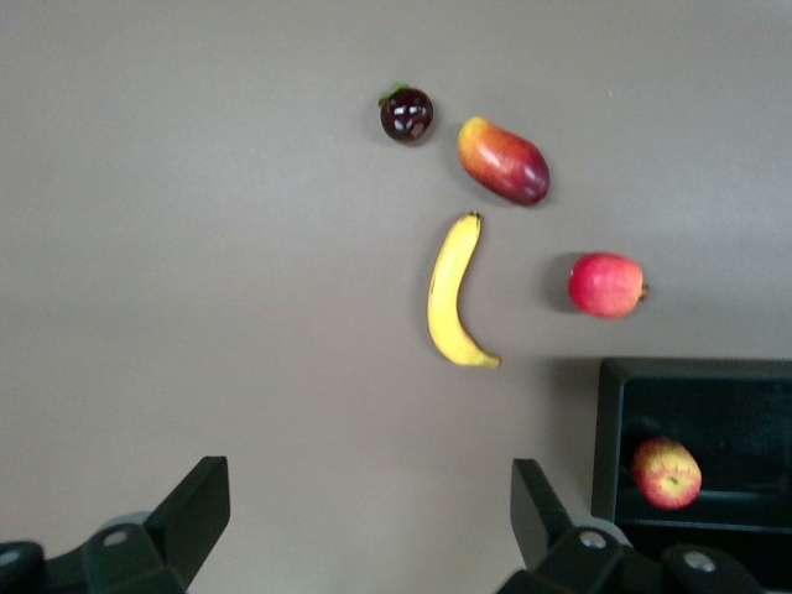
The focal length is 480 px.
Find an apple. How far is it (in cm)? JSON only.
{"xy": [666, 473], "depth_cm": 54.0}
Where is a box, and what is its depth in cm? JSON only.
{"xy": [727, 408], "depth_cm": 58.7}
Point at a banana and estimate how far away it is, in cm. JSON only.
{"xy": [452, 339], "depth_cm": 58.2}
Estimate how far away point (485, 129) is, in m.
0.530
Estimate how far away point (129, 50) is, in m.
0.605
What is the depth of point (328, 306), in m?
0.628
